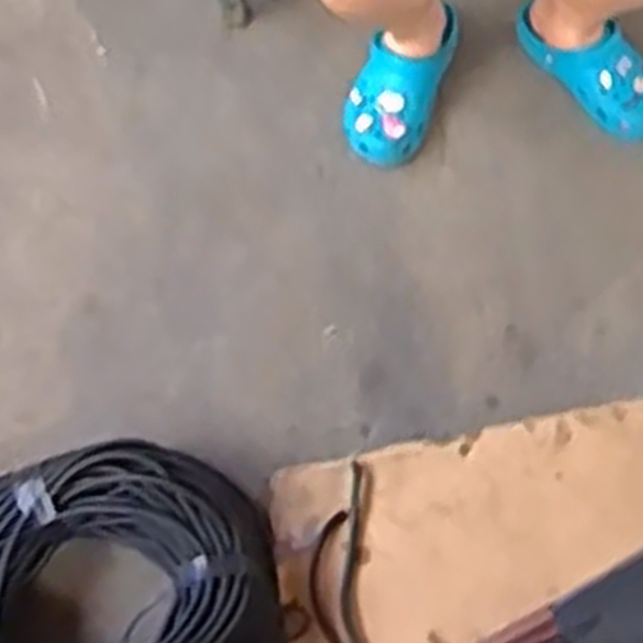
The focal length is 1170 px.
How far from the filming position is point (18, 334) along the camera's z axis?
1696 mm

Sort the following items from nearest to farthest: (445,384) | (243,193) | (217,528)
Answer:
(217,528) → (445,384) → (243,193)

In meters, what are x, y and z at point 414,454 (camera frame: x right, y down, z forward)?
(0.124, 0.176, 1.561)

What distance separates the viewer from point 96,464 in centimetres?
146.9

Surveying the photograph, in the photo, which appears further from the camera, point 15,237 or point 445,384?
point 15,237

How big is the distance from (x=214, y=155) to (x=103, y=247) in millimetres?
220

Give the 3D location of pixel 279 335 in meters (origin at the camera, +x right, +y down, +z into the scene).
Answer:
(-0.056, 0.020, 1.678)

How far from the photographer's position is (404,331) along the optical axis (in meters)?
1.649

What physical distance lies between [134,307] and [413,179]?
0.447 m

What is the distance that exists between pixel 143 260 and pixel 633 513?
0.802 metres

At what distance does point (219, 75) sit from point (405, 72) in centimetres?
31.2

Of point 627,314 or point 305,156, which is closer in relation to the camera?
point 627,314

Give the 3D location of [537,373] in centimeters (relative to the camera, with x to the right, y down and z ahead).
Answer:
(29.8, 7.3, 160.2)

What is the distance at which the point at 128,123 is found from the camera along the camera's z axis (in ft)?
6.271

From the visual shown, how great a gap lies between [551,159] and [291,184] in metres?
0.397

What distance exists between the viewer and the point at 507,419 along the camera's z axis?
62.02 inches

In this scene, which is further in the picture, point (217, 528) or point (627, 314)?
point (627, 314)

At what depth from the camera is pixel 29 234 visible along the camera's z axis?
182.9cm

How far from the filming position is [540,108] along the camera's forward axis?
5.887 ft

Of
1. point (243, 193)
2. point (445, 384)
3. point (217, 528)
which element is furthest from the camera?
point (243, 193)

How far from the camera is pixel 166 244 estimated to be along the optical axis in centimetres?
179.4

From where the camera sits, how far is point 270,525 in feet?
5.033

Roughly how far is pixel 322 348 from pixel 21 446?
1.361 ft
